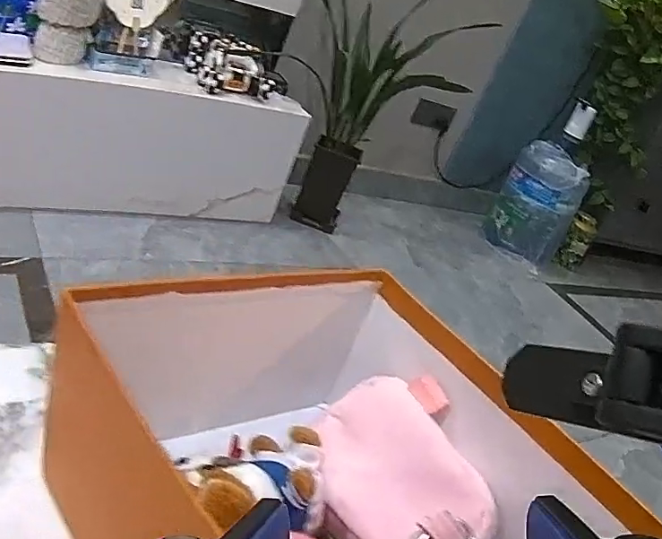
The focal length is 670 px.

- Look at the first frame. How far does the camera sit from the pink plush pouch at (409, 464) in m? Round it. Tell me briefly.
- Roughly 0.4m.
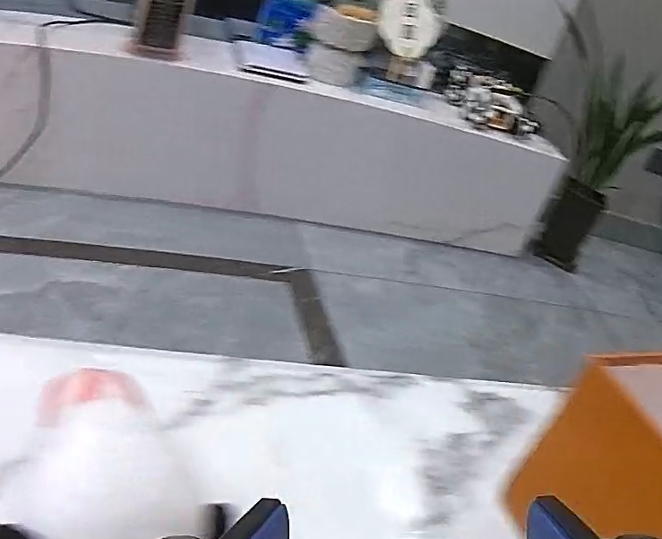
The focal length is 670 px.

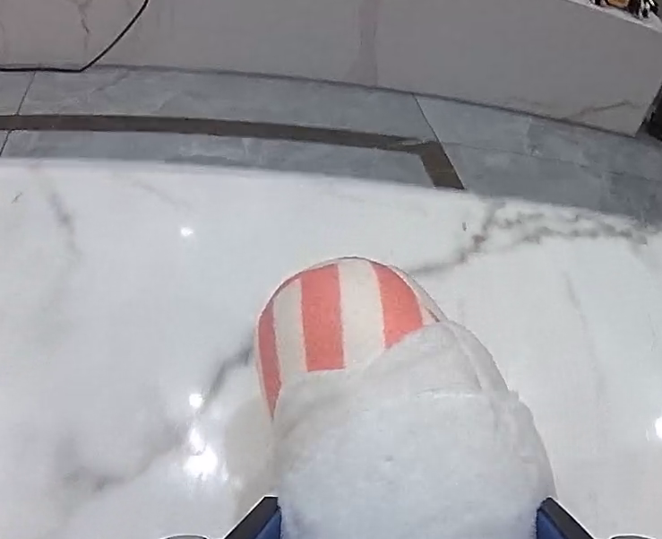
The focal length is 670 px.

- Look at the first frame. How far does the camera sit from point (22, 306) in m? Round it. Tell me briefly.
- Around 1.1m.
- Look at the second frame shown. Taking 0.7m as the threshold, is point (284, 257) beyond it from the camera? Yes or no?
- yes
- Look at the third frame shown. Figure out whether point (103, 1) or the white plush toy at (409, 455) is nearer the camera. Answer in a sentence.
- The white plush toy at (409, 455) is closer.
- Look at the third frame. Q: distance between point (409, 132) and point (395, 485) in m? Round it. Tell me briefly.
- Around 1.2m, point to point.
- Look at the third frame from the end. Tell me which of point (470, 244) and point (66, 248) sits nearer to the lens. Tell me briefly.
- Point (66, 248), I think.
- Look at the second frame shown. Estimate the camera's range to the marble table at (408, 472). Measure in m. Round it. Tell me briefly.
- Depth: 0.4m.
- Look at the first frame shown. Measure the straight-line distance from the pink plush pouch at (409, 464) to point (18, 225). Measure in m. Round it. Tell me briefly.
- 1.2m
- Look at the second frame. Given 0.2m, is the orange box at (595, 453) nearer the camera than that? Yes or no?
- no
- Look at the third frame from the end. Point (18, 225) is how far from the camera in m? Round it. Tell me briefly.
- 1.3m from the camera.
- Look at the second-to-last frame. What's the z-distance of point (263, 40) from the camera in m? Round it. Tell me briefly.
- 1.5m.
